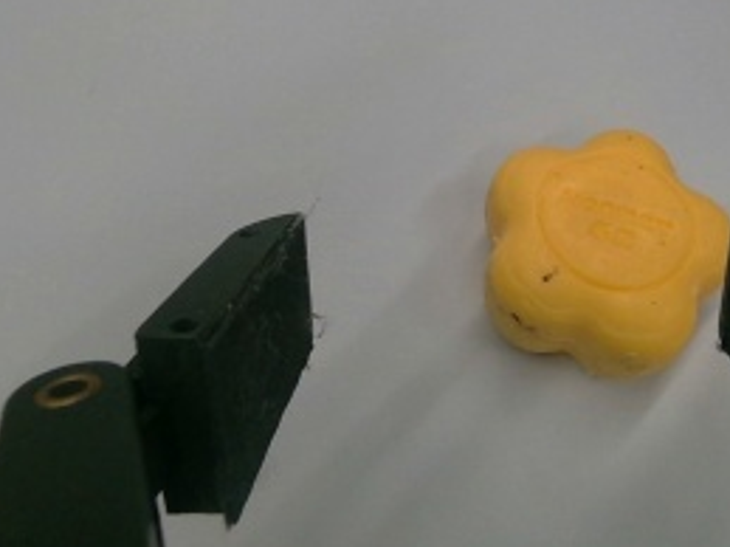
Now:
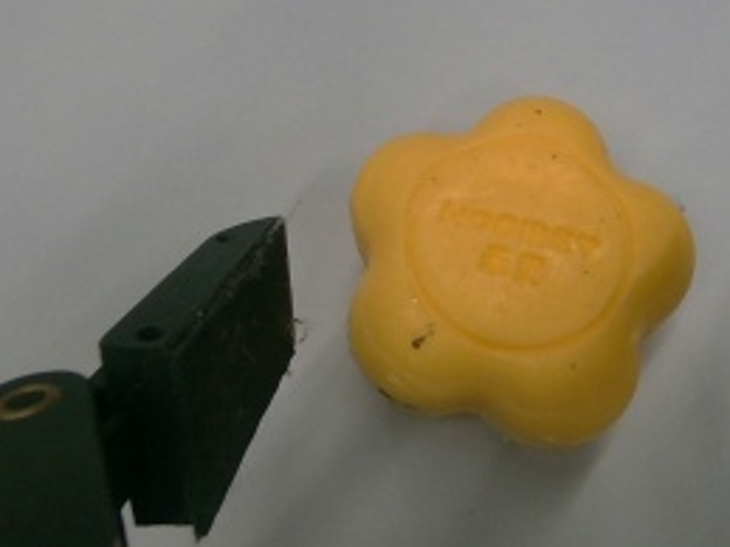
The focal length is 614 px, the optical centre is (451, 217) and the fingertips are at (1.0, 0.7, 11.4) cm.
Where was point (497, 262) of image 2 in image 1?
[601, 231]
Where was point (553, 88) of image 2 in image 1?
[634, 126]
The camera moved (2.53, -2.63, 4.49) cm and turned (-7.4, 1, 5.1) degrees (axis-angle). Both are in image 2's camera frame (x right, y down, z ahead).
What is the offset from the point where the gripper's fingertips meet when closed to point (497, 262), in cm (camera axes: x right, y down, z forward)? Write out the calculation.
Match in image 1: (601, 231)
Lens distortion: small
Corrected for the turn = (601, 231) rotated by (7.4, -1, -5.1) degrees = (588, 139)
Shift in y = 139 - 262 = -123 px
Pixels from centre = 139 - 217 = -78 px
Depth = (focal length · move down - pixels from centre · move ahead) / shift = (614 · (-2.63) - (-78) · 4.49) / (-123) = (-1614.82 - (-350.22)) / (-123) = -1264.6 / (-123) = 10.3 cm
Right of the camera = (x - centre x) · depth / focal length = (497 - 451) · 10.3 / 614 = 0.8 cm
Down from the camera = (y - centre y) · depth / focal length = (262 - 217) · 10.3 / 614 = 0.8 cm
From the fingertips = (right, down, depth) - fingertips = (0.8, 0.8, 10.3) - (1.0, 0.7, 11.4) = (-0.2, 0.1, -1.1) cm
Between the fingers? yes
